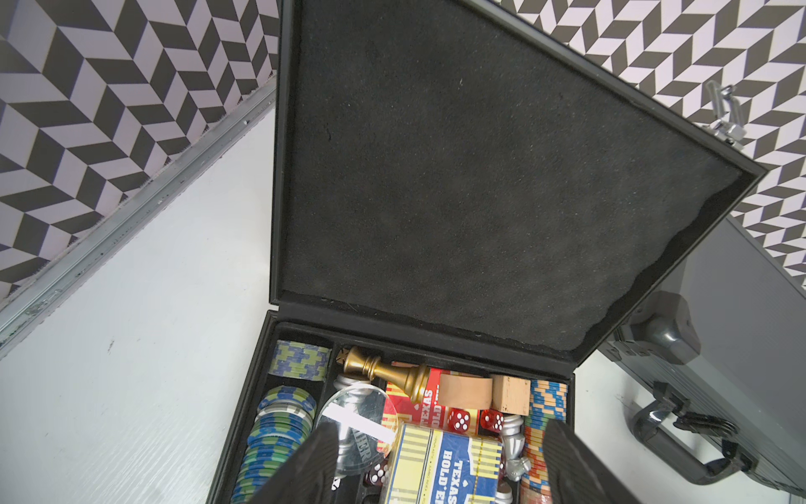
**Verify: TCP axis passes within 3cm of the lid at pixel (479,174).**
No

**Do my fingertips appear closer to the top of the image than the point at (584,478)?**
Yes.

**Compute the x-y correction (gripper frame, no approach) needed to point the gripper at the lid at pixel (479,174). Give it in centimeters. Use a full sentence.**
To center the lid at pixel (479,174) on the tool axis, the gripper moves 4.4cm right and 5.0cm up.

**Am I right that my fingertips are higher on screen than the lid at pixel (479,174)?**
No.

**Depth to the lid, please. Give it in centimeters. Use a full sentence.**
The photo places the lid at a depth of 18.4cm.

